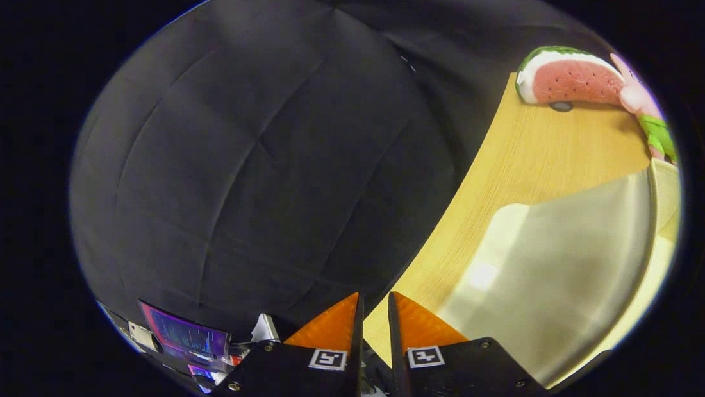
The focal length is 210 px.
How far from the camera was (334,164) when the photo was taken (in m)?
0.611

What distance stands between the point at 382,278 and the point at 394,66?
0.913 meters

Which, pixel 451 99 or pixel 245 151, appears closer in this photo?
pixel 245 151

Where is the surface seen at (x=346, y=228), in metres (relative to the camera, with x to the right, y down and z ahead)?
(-0.021, 0.110, 0.665)

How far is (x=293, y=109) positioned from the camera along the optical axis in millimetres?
527

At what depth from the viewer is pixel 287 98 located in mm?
511

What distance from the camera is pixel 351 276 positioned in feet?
2.329

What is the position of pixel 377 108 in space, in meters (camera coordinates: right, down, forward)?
(0.073, -0.334, 0.621)

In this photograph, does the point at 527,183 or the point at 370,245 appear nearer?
the point at 527,183

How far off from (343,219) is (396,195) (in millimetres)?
210

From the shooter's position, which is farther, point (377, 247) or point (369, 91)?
point (377, 247)

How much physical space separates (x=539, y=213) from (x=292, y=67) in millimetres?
701

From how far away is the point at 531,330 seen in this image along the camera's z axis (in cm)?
12.6

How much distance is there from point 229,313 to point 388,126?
0.936m

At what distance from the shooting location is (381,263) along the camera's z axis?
752mm

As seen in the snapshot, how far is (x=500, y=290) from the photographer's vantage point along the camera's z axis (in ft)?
0.644

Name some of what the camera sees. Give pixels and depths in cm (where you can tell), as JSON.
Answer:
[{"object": "lit screen", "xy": [182, 337]}, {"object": "plush watermelon slice", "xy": [570, 80]}, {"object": "pink plush toy", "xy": [643, 109]}, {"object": "wooden table", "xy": [538, 156], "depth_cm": 24.0}, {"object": "storage box", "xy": [557, 272]}]

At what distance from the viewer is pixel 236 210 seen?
1.693 feet
